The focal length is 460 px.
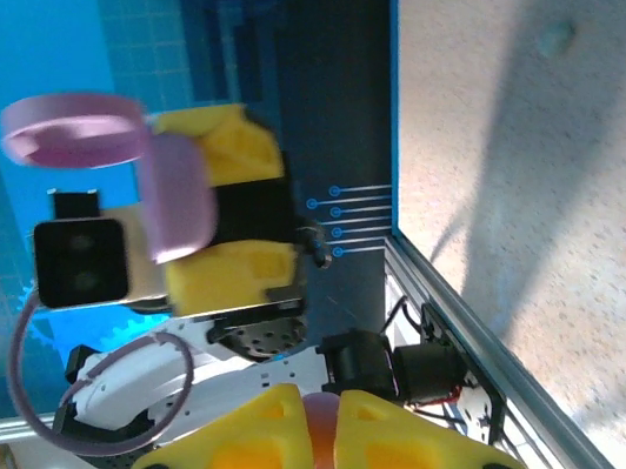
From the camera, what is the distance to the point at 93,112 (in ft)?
0.407

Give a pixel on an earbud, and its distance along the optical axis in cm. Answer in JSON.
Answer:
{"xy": [324, 429], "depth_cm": 7.9}

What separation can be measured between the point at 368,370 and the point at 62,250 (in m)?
0.340

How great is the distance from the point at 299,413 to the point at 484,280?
15.61 inches

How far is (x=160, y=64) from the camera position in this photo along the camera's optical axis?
673mm

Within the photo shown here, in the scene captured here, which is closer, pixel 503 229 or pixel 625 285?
pixel 625 285

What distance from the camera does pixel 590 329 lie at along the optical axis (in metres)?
0.291

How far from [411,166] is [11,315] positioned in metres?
0.700

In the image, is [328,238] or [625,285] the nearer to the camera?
[625,285]

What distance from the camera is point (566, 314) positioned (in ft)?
1.027

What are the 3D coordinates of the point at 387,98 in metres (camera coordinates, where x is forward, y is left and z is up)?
(0.731, -0.118, 0.216)

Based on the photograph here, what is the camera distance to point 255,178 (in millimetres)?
209

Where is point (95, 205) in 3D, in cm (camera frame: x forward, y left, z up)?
(23.4, 11.0, 1.5)

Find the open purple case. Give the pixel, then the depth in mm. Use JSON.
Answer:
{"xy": [181, 203], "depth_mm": 134}

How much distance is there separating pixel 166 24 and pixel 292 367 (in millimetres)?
506

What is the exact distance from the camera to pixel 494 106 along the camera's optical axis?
386mm

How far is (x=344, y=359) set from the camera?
48.5 centimetres

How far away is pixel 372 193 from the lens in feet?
2.558

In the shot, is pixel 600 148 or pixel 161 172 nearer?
pixel 161 172
